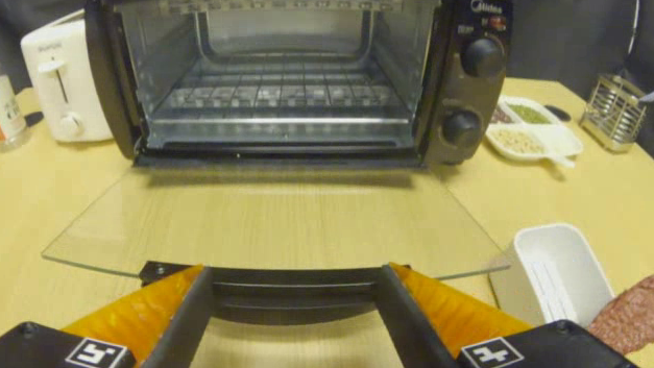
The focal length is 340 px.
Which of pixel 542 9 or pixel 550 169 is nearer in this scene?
pixel 550 169

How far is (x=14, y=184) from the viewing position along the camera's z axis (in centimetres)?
26.4

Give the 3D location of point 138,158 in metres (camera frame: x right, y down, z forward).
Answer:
(-0.171, -0.022, 0.271)

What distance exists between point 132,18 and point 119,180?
182 millimetres

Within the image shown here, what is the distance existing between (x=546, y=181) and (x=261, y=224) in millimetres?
311

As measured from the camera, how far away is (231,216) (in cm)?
27.1

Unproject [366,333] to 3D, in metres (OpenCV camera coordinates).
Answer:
(0.027, 0.110, 0.194)

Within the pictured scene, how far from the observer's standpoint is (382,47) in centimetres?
36.9

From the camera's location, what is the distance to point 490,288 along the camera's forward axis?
218 mm

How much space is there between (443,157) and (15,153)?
0.53 meters

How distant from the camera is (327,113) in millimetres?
317

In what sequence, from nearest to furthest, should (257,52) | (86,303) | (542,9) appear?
(86,303), (257,52), (542,9)

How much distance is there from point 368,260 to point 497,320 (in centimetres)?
15.0

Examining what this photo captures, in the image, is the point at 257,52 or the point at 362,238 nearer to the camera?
the point at 362,238

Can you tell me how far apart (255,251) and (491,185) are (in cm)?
24.3

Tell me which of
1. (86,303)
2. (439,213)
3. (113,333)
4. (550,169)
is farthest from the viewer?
(550,169)

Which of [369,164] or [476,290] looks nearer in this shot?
[476,290]

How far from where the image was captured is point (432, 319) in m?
0.10

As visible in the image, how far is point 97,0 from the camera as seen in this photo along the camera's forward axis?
0.17m

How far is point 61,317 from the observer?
16.5cm

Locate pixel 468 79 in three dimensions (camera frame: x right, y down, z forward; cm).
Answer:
(11.9, -9.4, 24.7)

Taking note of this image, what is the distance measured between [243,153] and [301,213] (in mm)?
79

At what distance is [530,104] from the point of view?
0.43 m
